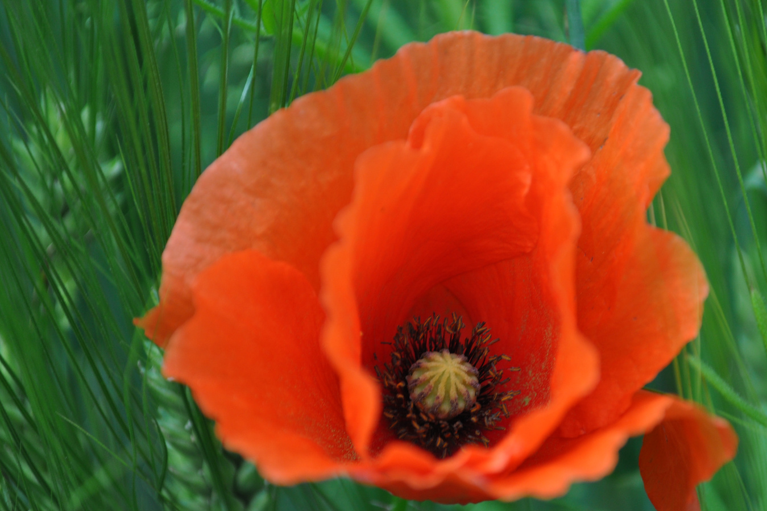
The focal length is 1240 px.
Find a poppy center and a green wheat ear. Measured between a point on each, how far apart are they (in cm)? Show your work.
Poppy center: pixel (444, 386), depth ≈ 16.9 cm
Green wheat ear: pixel (212, 485), depth ≈ 17.2 cm
Gap across the image ≈ 3.5 cm
Depth gap = 17.2 − 16.9 = 0.3 cm
Total distance = √(gap across the image² + depth gap²) = √(3.5² + 0.3²) = 3.5 cm
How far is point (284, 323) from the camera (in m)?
0.14
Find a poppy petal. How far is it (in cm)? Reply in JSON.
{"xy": [351, 121], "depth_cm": 14.5}
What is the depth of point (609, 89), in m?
0.15
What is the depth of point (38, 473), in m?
0.16
